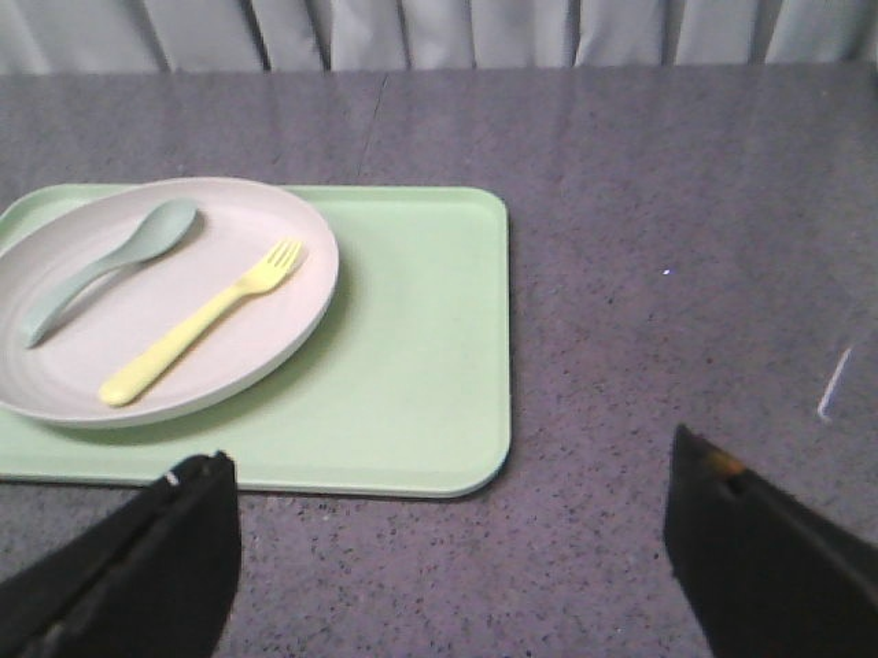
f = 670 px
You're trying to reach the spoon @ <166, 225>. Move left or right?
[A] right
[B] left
B
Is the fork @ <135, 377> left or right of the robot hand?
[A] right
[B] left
B
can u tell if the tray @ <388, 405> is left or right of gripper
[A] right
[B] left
B
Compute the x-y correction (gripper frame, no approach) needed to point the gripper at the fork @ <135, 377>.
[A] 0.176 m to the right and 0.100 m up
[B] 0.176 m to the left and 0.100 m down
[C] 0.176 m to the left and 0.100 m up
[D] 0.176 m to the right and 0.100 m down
B
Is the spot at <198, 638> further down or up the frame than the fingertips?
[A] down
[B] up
A
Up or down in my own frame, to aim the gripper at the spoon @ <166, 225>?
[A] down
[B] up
A
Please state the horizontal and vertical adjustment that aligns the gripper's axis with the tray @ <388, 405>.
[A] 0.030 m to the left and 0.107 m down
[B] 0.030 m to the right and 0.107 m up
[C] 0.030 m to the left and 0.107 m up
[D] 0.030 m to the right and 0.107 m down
A
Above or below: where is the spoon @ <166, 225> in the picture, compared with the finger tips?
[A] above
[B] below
A
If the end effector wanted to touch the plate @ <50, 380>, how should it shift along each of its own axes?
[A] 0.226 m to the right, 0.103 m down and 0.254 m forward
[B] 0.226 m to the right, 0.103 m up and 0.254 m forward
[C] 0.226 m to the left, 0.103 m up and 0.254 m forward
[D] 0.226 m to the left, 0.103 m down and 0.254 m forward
D
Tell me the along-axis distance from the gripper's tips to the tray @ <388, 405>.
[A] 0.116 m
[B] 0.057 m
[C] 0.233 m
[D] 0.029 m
C
